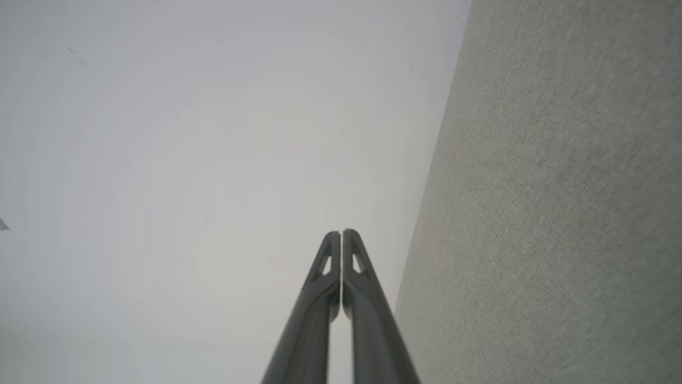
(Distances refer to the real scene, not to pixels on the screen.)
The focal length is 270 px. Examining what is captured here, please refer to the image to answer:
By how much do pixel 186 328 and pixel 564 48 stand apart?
92.7cm

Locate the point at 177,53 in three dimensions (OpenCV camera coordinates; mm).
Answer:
(-278, -235, 444)

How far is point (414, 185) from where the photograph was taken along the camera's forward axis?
1.988ft

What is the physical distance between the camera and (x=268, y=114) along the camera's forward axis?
1.673 ft

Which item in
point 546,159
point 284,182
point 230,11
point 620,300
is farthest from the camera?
point 284,182

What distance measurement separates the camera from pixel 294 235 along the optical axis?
63.2cm

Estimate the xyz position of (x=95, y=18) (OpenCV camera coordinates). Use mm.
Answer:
(-395, -278, 403)

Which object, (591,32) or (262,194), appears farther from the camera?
(262,194)

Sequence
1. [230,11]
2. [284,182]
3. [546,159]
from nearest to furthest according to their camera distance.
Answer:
[546,159], [230,11], [284,182]

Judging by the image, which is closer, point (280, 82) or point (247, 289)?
point (280, 82)

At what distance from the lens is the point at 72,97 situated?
45.4 centimetres

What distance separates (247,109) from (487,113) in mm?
413

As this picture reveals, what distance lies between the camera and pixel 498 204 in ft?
0.70

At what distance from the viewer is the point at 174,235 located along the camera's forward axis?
606 mm

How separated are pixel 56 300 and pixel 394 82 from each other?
0.97 meters

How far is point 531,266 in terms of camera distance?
0.583 ft

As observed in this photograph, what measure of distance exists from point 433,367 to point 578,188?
291 mm

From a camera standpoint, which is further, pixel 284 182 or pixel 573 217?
pixel 284 182

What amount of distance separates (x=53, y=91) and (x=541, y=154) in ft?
2.33

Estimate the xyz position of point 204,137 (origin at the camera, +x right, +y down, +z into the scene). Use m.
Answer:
(-0.266, -0.105, 0.517)

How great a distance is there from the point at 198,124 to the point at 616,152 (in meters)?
0.56

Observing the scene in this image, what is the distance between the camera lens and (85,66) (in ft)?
1.42

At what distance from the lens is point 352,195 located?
59.2 centimetres
